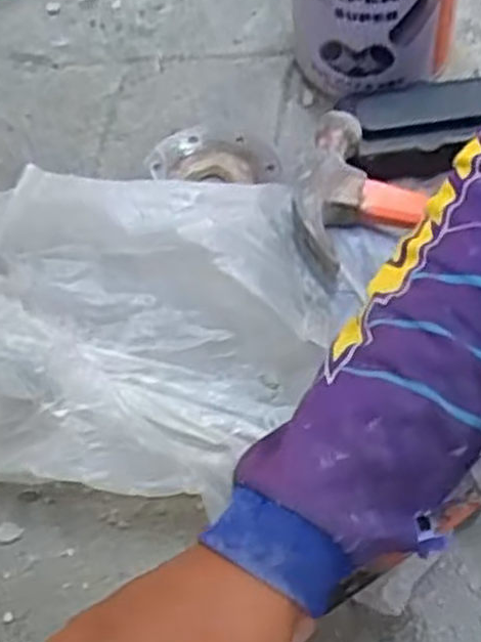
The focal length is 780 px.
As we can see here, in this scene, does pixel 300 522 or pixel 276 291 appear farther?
pixel 276 291

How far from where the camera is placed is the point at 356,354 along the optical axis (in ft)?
0.99

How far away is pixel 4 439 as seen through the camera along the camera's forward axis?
381mm

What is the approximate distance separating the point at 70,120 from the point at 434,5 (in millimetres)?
228

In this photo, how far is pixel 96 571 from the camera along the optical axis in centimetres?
40.0

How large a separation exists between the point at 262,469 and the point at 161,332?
162 millimetres

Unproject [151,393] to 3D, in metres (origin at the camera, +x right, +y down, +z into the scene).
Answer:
(-0.045, 0.038, 0.400)

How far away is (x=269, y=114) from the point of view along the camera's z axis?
52.4 centimetres

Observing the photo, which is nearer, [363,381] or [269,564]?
[269,564]

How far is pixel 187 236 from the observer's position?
401 mm

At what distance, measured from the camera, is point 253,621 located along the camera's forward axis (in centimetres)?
25.3

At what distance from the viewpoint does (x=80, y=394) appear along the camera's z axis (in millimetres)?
374

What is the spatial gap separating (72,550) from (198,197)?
202 millimetres

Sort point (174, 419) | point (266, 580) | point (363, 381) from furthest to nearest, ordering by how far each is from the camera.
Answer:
point (174, 419)
point (363, 381)
point (266, 580)

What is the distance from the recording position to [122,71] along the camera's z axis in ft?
1.81

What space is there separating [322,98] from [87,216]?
0.592ft

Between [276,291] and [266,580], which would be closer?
[266,580]

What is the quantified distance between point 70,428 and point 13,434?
3.1 centimetres

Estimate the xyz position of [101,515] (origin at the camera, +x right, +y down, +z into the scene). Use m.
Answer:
(-0.075, 0.105, 0.413)

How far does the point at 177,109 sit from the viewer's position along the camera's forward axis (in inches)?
20.97

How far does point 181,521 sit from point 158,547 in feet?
0.06

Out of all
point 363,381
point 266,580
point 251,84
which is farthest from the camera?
point 251,84

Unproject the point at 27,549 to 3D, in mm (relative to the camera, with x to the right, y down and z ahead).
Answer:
(-115, 122, 407)
